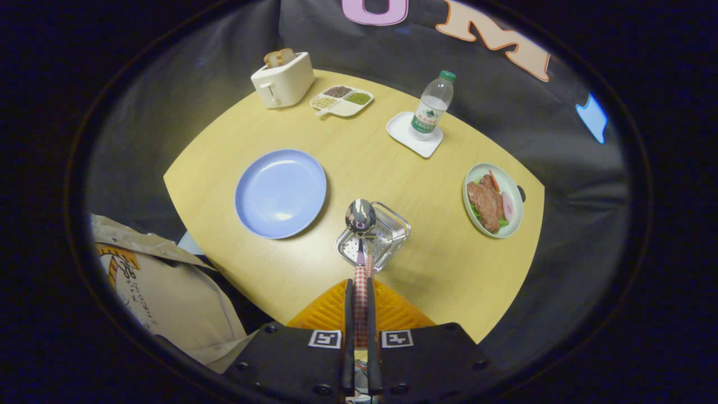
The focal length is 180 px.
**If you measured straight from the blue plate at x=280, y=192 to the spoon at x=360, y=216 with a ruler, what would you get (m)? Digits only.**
0.231

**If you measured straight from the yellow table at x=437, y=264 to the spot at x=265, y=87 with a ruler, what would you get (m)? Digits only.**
0.654

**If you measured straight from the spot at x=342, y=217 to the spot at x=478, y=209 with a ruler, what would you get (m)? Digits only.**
0.293

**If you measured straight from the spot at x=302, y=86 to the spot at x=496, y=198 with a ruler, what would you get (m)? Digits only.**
0.643

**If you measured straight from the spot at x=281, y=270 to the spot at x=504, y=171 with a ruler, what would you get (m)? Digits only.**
0.591

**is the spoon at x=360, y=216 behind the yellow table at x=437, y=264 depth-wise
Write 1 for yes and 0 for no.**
0

